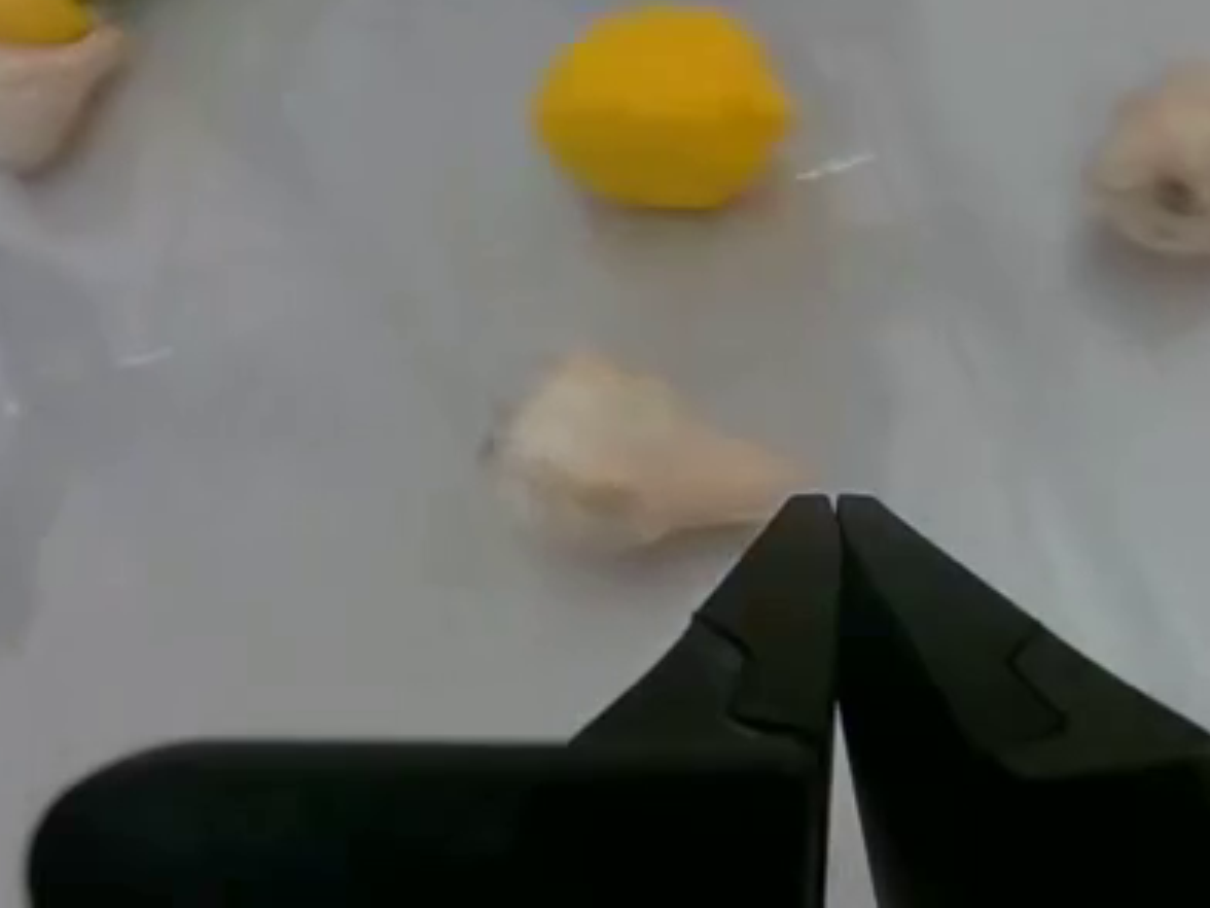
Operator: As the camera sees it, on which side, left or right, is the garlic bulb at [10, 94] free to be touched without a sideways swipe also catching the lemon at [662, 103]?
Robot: left
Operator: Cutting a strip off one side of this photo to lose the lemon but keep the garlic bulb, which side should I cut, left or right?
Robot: right
